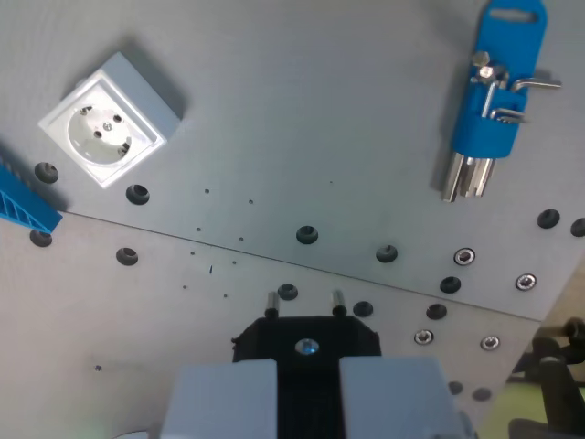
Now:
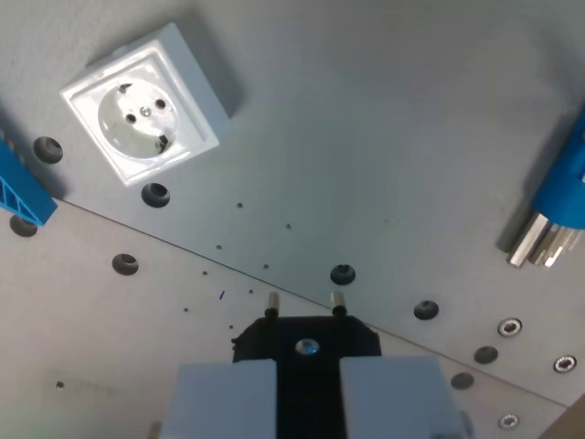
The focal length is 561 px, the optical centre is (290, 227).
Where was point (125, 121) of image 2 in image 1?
[94, 137]
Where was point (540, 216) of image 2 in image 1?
[457, 153]
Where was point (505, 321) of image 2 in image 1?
[458, 251]
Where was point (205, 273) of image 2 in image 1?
[192, 253]
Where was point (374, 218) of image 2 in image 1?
[320, 181]
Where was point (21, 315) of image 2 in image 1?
[55, 313]
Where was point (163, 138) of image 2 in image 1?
[125, 145]
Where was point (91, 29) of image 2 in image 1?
[58, 71]
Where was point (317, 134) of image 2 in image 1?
[255, 120]
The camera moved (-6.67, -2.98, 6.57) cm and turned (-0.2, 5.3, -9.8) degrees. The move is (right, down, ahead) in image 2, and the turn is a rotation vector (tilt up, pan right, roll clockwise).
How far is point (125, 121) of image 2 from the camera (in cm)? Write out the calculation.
Same point in image 1: (94, 137)
Lens distortion: small
Corrected for the turn = (94, 137) rotated by (0.2, -5.3, 9.8) degrees = (53, 94)
Shift in x = 53 - 125 = -72 px
Pixels from centre = 53 - 290 = -237 px
Depth = (focal length · move right - pixels from centre · move ahead) / shift = (561 · (-6.67) - (-237) · 6.57) / (-72) = (-3741.87 - (-1557.09)) / (-72) = -2184.78 / (-72) = 30.3 cm
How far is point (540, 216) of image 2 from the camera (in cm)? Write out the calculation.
Same point in image 1: (457, 153)
Lens distortion: small
Corrected for the turn = (457, 153) rotated by (0.2, -5.3, 9.8) degrees = (412, 177)
Shift in x = 412 - 540 = -128 px
Pixels from centre = 412 - 290 = 122 px
Depth = (focal length · move right - pixels from centre · move ahead) / shift = (561 · (-6.67) - 122 · 6.57) / (-128) = (-3741.87 - 801.54) / (-128) = -4543.41 / (-128) = 35.5 cm
